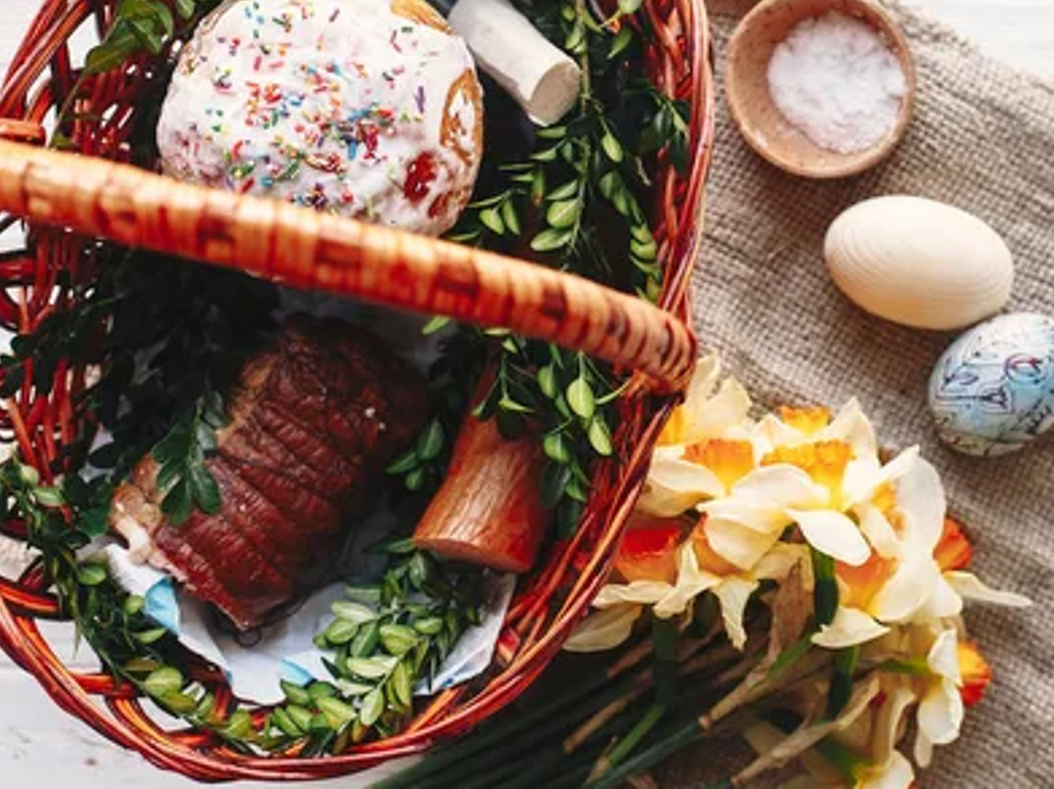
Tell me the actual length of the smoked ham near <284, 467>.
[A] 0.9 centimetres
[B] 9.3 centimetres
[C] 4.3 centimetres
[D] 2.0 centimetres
B
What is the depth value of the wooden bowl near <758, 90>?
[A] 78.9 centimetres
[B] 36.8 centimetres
A
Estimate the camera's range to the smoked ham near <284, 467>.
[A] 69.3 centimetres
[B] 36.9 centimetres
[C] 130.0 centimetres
A
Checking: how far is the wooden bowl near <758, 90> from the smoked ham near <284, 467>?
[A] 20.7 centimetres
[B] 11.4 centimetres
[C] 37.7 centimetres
A
